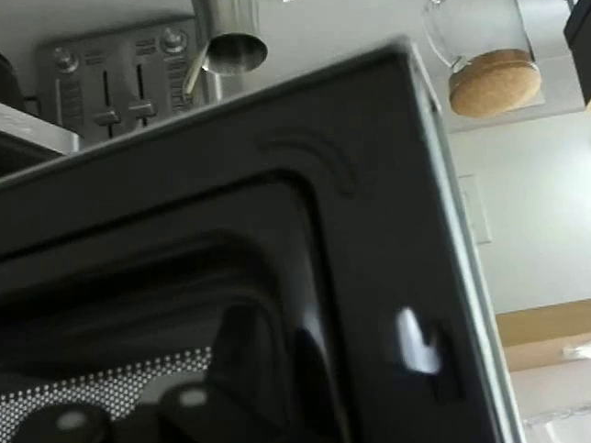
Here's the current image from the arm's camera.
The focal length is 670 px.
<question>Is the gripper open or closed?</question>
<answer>It looks open, with a gap between the two dark finger-like shapes at the bottom, though they are hard to see clearly.</answer>
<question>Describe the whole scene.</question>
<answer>A glossy black panel with a perforated mesh area, likely a microwave door, fills most of the tilted view. Behind it are a silver toaster, a metal cup and a clear glass jar with a cork-like lid. A pale wall and a strip of light brown wood are on the right.</answer>
<question>distance from the toaster at 121,72 to the surface at 274,0, in inches? Roughly is fine.</question>
<answer>9</answer>
<question>Work out which of the surface at 534,2 and the surface at 313,436 is closer to the camera.</question>
<answer>surface at 313,436</answer>
<question>How far off is the surface at 263,421 from whoever took this picture, in inches? Roughly is fine.</question>
<answer>4</answer>
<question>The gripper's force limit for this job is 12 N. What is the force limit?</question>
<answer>The force limit is 12 N.</answer>
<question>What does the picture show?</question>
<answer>It shows a tilted close-up of a glossy black panel that looks like a microwave door, with kitchen items behind it.</answer>
<question>Find the depth of the toaster at 121,72. In inches, please. Roughly is fine.</question>
<answer>36</answer>
